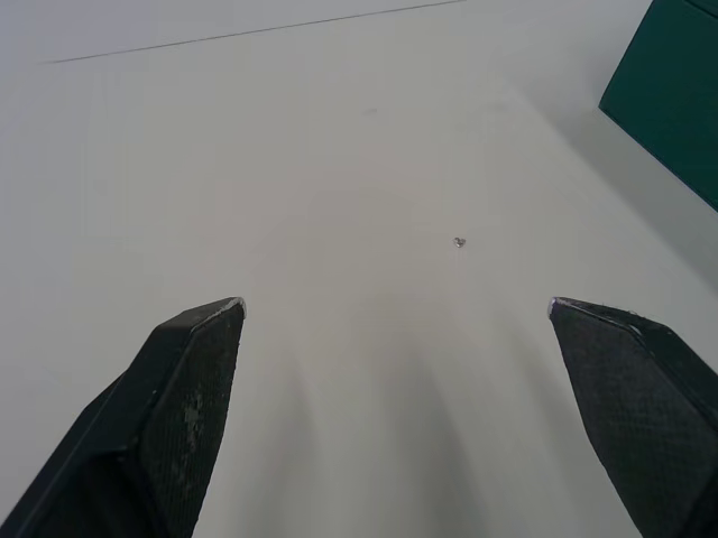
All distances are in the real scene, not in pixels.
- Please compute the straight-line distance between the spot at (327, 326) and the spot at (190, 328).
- 7.7 centimeters
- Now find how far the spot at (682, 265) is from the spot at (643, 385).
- 12.9 centimeters
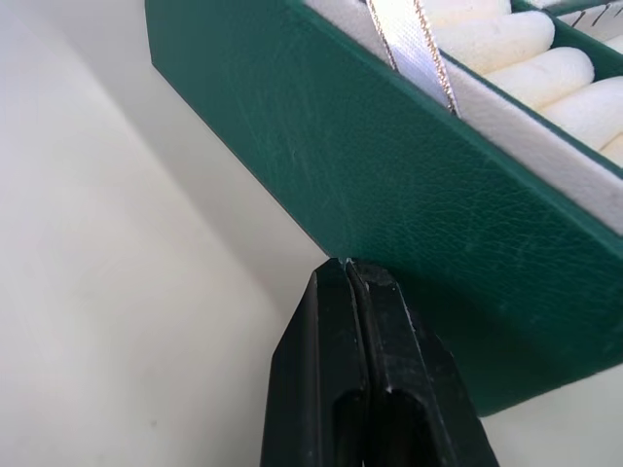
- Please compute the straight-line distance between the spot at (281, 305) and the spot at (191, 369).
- 2.6 centimeters
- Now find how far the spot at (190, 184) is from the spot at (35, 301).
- 5.1 centimeters
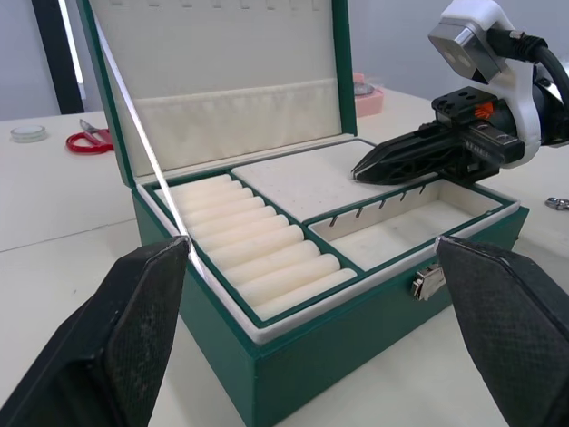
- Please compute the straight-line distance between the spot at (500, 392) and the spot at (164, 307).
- 7.3 centimeters
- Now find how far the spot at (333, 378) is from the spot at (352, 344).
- 2.1 centimeters
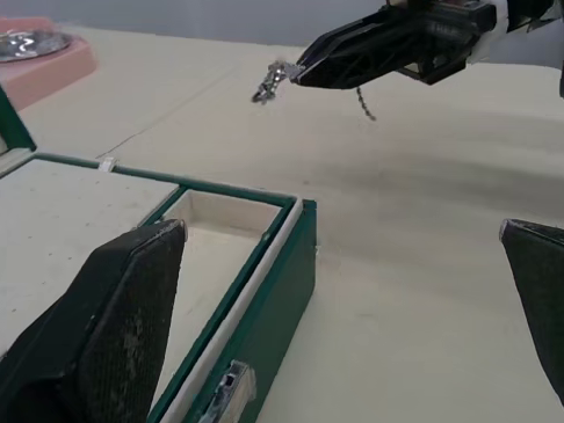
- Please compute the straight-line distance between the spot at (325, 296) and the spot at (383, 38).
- 13.7 centimeters
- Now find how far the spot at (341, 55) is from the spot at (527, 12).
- 10.9 centimeters
